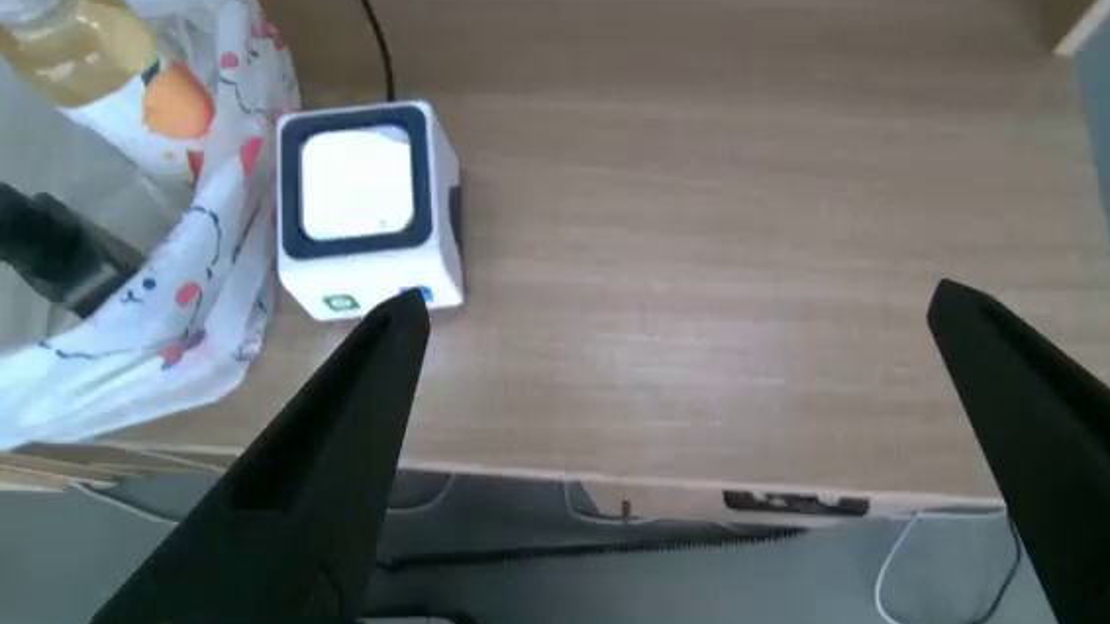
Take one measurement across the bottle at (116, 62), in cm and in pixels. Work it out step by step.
Physical span ≈ 5.8 cm
Edge pixels: (71, 116), (146, 28)
Span in pixels = √((146 − 71)² + (116 − 28)²) = 116 px
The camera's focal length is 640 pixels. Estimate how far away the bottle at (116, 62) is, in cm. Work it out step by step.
Depth = focal length × physical span / span in pixels = 640 × 5.8 / 116 = 32.0 cm
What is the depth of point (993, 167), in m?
0.432
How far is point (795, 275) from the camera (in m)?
0.404
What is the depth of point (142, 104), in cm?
32.5
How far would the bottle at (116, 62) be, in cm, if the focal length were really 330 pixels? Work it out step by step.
Depth = focal length × physical span / span in pixels = 330 × 5.8 / 116 = 16.5 cm
